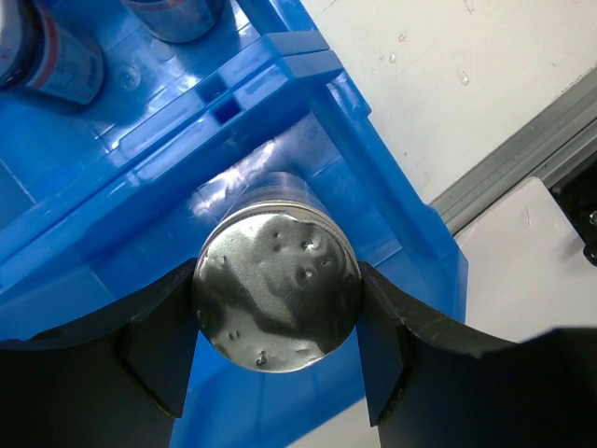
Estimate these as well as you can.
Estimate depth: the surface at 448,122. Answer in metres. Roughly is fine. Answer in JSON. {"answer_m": 0.27}
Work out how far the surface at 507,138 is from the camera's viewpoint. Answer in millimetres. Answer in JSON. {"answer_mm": 270}
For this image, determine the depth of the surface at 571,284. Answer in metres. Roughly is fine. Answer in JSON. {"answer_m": 0.28}
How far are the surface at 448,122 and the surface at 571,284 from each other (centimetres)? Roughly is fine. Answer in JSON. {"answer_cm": 16}
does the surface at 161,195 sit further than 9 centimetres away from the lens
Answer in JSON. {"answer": true}
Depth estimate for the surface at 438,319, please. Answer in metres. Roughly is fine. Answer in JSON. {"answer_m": 0.09}
